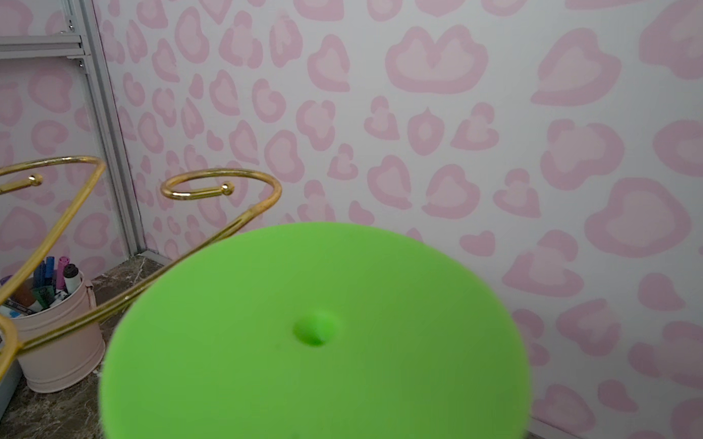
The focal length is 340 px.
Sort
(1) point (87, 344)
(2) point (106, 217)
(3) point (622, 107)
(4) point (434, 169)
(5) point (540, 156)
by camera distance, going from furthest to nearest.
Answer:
(2) point (106, 217) → (1) point (87, 344) → (4) point (434, 169) → (5) point (540, 156) → (3) point (622, 107)

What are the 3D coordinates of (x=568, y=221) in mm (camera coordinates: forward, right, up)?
(365, 211, 1)

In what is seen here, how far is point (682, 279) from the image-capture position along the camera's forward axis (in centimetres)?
34.6

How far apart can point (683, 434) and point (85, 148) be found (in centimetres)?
91.9

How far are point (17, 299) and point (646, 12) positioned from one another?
0.682 metres

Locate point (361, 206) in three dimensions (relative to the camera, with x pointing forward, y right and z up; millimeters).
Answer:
(457, 11, 17)

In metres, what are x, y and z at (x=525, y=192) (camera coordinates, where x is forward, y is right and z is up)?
(0.370, 0.175, 0.028)

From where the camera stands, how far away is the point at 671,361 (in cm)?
37.7

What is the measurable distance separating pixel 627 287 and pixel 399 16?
33.6cm

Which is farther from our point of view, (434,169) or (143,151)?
(143,151)

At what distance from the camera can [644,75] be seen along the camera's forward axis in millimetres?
300

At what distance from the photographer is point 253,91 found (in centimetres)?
46.1

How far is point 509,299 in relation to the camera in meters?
0.423

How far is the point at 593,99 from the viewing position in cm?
31.9

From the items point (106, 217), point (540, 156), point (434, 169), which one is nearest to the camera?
point (540, 156)

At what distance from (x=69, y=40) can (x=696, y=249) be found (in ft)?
2.767

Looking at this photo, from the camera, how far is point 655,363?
0.384m

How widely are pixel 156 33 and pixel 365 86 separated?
14.32 inches

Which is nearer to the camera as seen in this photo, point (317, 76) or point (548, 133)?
point (548, 133)

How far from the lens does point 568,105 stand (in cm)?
32.7

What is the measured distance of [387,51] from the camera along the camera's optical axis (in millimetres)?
371

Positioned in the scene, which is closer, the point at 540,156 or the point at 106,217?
the point at 540,156

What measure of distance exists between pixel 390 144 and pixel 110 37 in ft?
1.735
